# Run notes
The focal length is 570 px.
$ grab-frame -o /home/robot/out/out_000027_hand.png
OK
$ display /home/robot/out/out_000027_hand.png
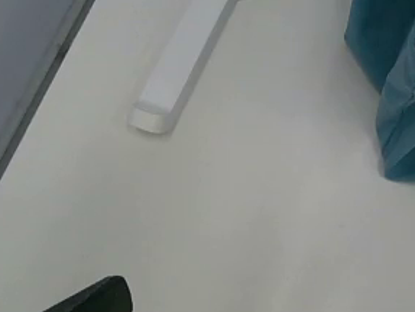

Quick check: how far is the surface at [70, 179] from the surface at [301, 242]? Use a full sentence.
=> A string stretched from the surface at [70, 179] to the surface at [301, 242] would measure 18.6 cm.
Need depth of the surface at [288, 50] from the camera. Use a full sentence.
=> The estimated depth of the surface at [288, 50] from the camera is 50.1 cm.
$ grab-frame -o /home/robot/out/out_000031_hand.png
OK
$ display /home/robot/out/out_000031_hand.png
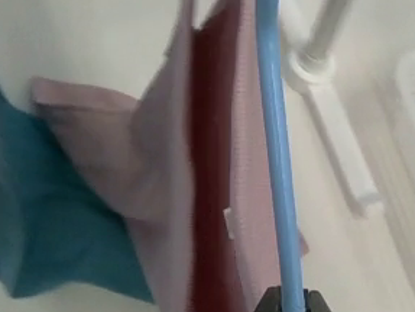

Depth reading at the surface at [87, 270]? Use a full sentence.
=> Relative to the camera, the surface at [87, 270] sits at a depth of 50.8 cm.
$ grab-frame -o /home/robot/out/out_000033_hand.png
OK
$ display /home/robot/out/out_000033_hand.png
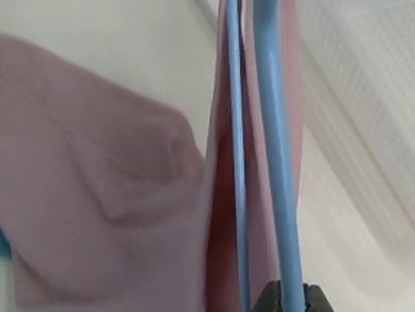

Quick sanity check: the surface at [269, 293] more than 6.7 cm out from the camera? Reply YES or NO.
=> YES.
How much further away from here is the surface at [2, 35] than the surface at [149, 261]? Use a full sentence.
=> Along the optical axis, the surface at [2, 35] lies beyond the surface at [149, 261] by 7.6 cm.
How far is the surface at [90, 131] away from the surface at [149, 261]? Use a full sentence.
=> Measured point to point, the surface at [90, 131] and the surface at [149, 261] are 12.8 cm apart.
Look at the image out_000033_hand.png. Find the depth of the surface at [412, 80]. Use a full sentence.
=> The picture puts the surface at [412, 80] at a depth of 62.7 cm.
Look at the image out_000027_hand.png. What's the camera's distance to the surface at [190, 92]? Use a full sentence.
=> From the look of it, the surface at [190, 92] is 48.2 cm from the camera.
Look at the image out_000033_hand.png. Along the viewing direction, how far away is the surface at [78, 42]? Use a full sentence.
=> The surface at [78, 42] is at a depth of 56.3 cm.
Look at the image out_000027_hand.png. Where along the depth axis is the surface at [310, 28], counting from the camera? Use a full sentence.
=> The depth of the surface at [310, 28] is 51.0 cm.
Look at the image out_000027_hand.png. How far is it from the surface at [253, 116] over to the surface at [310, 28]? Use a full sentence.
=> distance from the surface at [253, 116] to the surface at [310, 28] is roughly 10.4 cm
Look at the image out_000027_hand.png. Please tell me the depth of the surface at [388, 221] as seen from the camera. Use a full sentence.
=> The picture puts the surface at [388, 221] at a depth of 42.0 cm.
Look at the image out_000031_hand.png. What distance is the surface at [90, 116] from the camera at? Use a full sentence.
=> The picture puts the surface at [90, 116] at a depth of 57.4 cm.
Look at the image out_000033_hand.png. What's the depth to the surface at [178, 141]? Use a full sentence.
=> Seen from the camera, the surface at [178, 141] lies at a depth of 52.6 cm.
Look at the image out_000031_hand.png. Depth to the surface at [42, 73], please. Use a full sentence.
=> Along the camera's viewing axis, the surface at [42, 73] is 61.1 cm out.
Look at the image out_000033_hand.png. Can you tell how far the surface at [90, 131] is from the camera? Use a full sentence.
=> The depth at the surface at [90, 131] is 51.7 cm.
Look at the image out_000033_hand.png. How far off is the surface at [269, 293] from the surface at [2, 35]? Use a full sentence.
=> The estimated distance from the surface at [269, 293] to the surface at [2, 35] is 47.6 cm.
